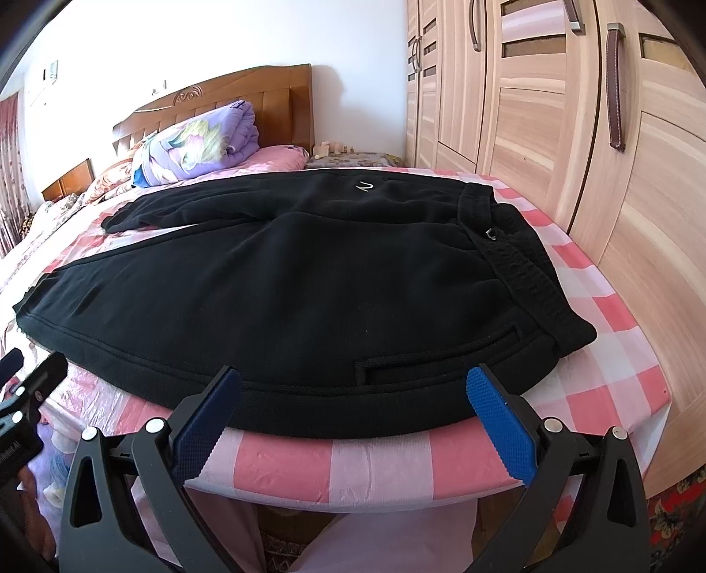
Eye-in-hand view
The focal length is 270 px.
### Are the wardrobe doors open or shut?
They're shut.

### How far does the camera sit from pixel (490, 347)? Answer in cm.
Its depth is about 17.1 centimetres.

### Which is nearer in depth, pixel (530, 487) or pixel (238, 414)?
Pretty sure it's pixel (530, 487).

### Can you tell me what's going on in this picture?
A black garment is spread out on a table with a pink and white checked cover, with gripper jaws in front and a bed and wooden wardrobe behind.

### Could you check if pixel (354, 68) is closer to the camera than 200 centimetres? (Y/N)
Y

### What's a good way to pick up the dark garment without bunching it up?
Grip two edges and lift evenly.

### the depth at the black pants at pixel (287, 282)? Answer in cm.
Maybe 23.4 centimetres.

